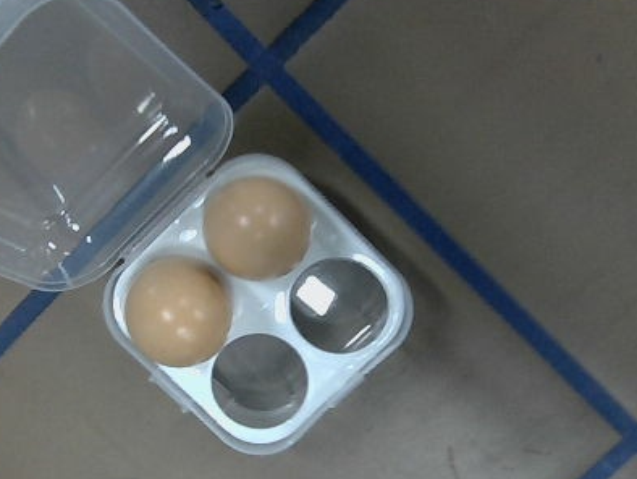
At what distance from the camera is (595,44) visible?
1.057 ft

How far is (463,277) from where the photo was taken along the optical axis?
335 mm

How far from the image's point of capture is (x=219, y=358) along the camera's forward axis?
12.23 inches

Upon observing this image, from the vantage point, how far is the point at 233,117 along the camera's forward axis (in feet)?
1.064

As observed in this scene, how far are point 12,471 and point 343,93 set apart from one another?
0.233 meters

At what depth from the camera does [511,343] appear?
33.9 cm

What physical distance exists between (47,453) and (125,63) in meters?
0.183

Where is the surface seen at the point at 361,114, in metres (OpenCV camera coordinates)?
(0.018, -0.054, 0.325)

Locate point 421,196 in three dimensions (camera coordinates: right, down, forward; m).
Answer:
(0.045, -0.019, 0.330)

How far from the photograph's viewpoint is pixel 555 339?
13.35 inches

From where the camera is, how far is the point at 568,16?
0.320 meters

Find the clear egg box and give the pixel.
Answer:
(262,300)

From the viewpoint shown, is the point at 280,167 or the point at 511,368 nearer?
the point at 280,167

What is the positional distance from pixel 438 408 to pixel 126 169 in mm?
176

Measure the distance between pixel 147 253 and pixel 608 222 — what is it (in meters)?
0.199

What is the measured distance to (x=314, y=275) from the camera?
1.025 ft

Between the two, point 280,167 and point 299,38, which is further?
point 299,38
